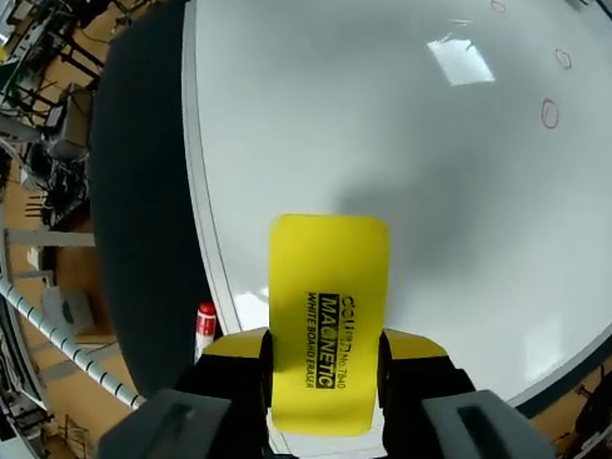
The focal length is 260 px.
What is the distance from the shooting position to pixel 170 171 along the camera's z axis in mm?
218

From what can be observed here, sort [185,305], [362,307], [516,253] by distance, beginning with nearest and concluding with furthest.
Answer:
[362,307], [516,253], [185,305]

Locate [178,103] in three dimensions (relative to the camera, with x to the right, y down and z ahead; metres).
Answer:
(-0.131, -0.125, 0.222)

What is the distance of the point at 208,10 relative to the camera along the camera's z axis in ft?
0.74

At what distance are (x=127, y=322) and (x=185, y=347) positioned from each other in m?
0.08

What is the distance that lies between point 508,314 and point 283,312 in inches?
7.66

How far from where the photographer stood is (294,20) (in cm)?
20.5

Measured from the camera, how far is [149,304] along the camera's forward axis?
8.61 inches

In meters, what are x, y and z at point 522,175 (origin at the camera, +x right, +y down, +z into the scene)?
(0.184, -0.045, 0.166)

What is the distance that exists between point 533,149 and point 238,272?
0.923 feet

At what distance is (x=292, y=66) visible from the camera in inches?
7.96

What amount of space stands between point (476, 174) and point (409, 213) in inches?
2.63

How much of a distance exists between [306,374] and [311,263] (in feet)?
0.15

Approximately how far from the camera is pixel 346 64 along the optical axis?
0.638 feet

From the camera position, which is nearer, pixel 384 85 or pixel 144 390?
pixel 384 85

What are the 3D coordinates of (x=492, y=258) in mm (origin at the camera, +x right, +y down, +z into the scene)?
(146, 25, 170)

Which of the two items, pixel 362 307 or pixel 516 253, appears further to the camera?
pixel 516 253

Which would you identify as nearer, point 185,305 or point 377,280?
point 377,280

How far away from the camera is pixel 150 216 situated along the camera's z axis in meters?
0.22

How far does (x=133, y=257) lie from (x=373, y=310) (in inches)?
9.38

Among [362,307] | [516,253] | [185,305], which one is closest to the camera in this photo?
[362,307]

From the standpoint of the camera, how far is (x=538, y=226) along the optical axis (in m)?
0.16

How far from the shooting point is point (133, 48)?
0.809 ft
